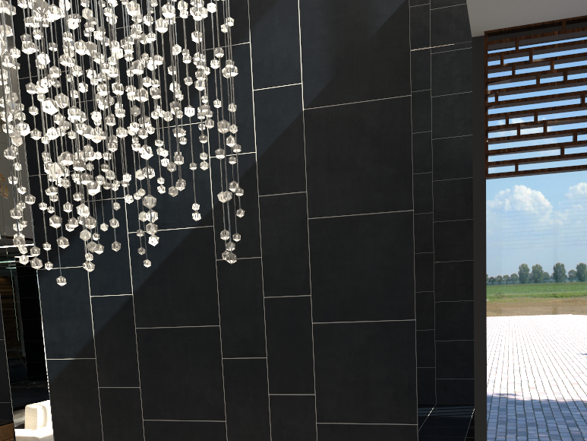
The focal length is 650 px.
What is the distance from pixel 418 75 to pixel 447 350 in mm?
1374

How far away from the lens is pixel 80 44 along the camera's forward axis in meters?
2.57

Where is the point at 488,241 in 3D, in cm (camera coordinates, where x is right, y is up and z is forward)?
(97, -10, 333)

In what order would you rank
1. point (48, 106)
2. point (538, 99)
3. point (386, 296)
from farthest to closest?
point (386, 296) > point (538, 99) > point (48, 106)

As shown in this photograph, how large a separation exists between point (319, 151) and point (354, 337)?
99 centimetres

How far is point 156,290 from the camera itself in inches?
153

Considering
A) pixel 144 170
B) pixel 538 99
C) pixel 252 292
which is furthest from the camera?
pixel 252 292

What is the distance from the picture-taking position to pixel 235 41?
386 centimetres

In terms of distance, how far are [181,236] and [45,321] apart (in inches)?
42.4

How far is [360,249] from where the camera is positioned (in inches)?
139

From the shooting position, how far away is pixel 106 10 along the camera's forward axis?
8.31 ft

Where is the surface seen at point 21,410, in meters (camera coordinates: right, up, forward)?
(-1.77, -1.20, 4.13)

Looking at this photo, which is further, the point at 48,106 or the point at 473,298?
the point at 473,298

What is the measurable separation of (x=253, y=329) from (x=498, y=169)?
5.01 ft

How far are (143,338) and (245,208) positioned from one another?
3.26 feet

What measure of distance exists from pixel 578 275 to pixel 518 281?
277mm

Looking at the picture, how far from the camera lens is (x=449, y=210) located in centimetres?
341

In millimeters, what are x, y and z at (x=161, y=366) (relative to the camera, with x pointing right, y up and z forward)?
(-791, -851, 3840)

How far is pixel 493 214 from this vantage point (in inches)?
131

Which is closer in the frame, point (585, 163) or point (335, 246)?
point (585, 163)

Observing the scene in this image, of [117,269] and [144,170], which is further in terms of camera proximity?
[117,269]

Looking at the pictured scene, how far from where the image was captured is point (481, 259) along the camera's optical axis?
3273 millimetres

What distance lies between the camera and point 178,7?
3206mm
